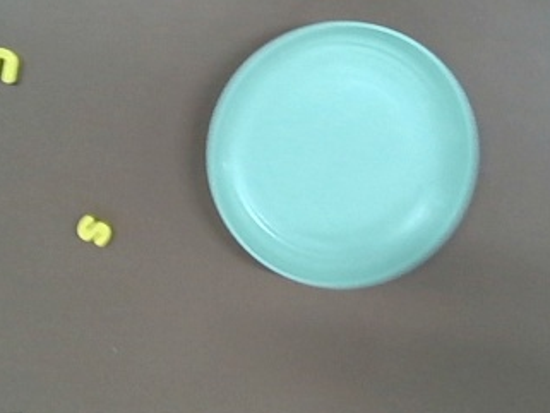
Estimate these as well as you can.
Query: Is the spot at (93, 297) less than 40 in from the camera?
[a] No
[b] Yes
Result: b
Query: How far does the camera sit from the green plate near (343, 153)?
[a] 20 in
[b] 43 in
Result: a
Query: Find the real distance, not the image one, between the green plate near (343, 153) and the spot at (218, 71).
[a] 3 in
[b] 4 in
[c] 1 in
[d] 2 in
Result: b
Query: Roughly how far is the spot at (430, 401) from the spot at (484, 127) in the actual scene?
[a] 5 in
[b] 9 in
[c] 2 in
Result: b
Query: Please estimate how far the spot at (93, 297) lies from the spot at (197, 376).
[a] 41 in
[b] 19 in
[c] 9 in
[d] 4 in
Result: d
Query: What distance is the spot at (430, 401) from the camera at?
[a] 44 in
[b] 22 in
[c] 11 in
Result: b
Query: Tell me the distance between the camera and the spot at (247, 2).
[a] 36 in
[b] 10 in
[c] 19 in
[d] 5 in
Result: c
